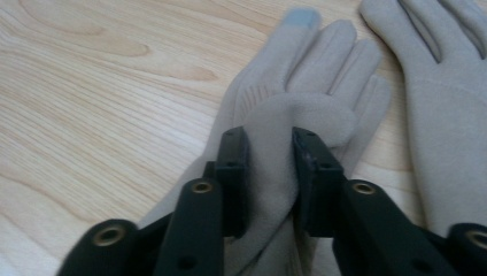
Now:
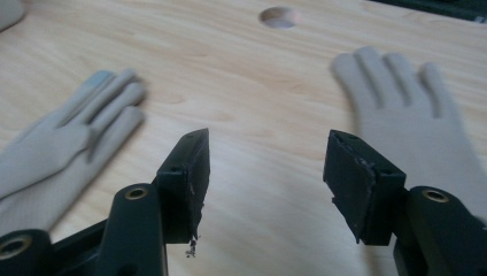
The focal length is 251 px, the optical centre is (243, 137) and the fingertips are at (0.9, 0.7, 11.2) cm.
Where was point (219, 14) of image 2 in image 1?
out of view
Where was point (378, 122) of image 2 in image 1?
[439, 81]
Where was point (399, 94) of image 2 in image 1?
[470, 41]
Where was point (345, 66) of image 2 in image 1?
[378, 6]
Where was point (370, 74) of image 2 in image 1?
[420, 15]
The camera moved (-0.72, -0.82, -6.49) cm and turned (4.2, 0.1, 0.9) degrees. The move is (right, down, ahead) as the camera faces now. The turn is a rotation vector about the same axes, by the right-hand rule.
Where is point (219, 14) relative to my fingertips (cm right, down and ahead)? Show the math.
Same point in image 1: out of view, so can't triangulate
Estimated depth ~ 31.0 cm
Right of the camera ~ -2.9 cm
Down from the camera ~ -15.4 cm
From the fingertips = (right, down, depth) - fingertips = (-2.9, -15.4, 31.0) - (0.9, 0.7, 11.2) = (-3.8, -16.1, 19.8) cm
Is that point where the fingertips would close? no
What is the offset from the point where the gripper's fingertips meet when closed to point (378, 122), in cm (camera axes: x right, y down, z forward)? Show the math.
Same point in image 1: (439, 81)
Lens distortion: small
With the camera's turn undone = (439, 81) rotated by (-4.2, -0.1, -0.9) degrees = (435, 97)
Parallax in x = 435 - 378 = 57 px
Pixels from centre = 435 - 243 = 192 px
Depth = (focal length * move right - pixels from centre * move ahead) / parallax = (251 * (-0.72) - 192 * (-6.49)) / 57 = (-180.72 - (-1246.08)) / 57 = 1065.36 / 57 = 18.7 cm
Right of the camera = (x - centre x) * depth / focal length = (378 - 243) * 18.7 / 251 = 10.1 cm
Down from the camera = (y - centre y) * depth / focal length = (122 - 137) * 18.7 / 251 = -1.1 cm
From the fingertips = (right, down, depth) - fingertips = (10.1, -1.1, 18.7) - (0.9, 0.7, 11.2) = (9.2, -1.8, 7.5) cm
Is that point where the fingertips would close? no
